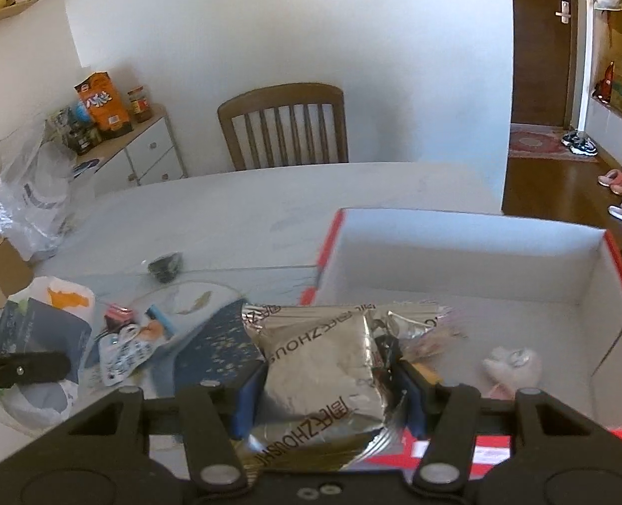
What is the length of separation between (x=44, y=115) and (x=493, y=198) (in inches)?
57.03

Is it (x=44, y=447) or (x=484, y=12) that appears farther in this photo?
(x=484, y=12)

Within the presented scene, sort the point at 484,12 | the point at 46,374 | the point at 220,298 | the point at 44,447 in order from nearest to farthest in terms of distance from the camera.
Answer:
the point at 44,447
the point at 46,374
the point at 220,298
the point at 484,12

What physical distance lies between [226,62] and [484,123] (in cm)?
94.2

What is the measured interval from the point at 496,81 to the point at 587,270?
1039mm

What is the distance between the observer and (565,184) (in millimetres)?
1883

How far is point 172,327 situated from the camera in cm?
40.4

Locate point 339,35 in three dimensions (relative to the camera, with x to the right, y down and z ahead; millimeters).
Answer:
(83, -722, 1078)

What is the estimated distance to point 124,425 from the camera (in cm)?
6.6

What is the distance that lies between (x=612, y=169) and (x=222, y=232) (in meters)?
2.475

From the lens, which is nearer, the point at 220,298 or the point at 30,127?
the point at 220,298

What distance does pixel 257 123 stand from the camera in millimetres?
1309

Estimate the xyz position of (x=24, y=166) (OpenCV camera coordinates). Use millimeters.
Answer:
(-642, -204, 633)

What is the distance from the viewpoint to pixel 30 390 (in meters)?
0.164

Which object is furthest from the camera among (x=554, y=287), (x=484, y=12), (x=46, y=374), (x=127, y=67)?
(x=127, y=67)

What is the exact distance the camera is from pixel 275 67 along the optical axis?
1181mm

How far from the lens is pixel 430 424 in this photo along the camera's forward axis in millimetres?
91

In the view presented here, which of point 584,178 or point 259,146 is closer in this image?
point 259,146

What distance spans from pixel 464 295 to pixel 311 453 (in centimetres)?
33.0

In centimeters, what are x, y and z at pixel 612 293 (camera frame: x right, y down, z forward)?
(26.9, 3.1, 25.0)

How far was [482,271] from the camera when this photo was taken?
35.9cm

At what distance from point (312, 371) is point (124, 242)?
1.991 ft

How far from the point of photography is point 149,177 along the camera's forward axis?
4.057ft
